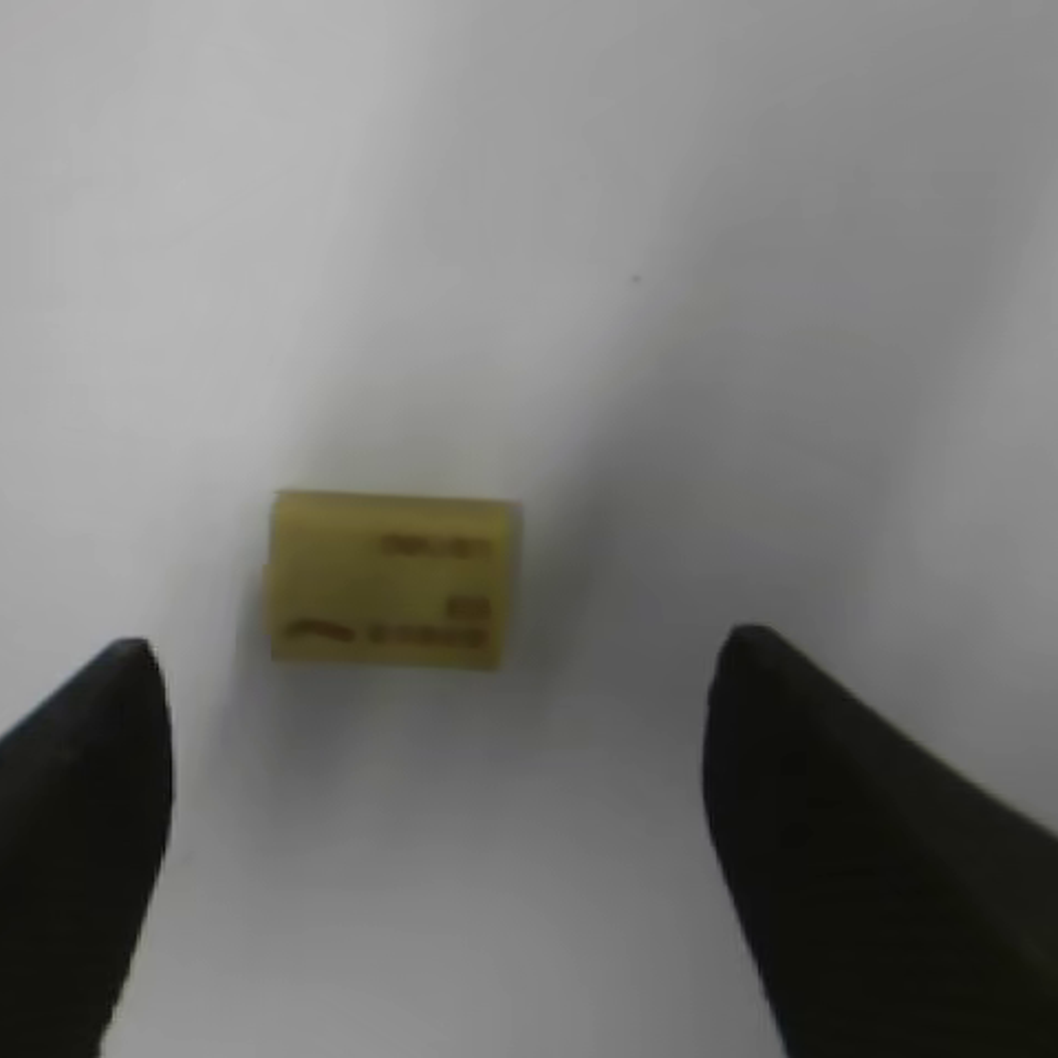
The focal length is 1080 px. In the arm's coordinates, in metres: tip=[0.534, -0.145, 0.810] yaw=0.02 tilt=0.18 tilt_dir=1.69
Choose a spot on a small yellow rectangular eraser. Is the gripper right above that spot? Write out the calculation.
Small yellow rectangular eraser: at (391, 578)
Where the gripper would land: (441, 638)
Offset right in the image ≈ -0.007 m
Offset up in the image ≈ 0.008 m
Image right, in the arm's axes = (cos(yaw), sin(yaw)) = (cos(0.02), sin(0.02)) = (1.000, 0.020)
Image up, in the arm's axes = (-sin(yaw), cos(yaw)) = (-0.020, 1.000)
Move = offset right × image right + offset up × image up = -0.007 × (1.000, 0.020) + 0.008 × (-0.020, 1.000) = (-0.007, 0.008) m
Goal = tip + move = (0.534, -0.145) + (-0.007, 0.008) = (0.527, -0.137) m
Length of the move = √((-0.007)² + 0.008²) = 0.011 m
Lined up (within 0.02 m)? 0.011 < 0.02, so yes
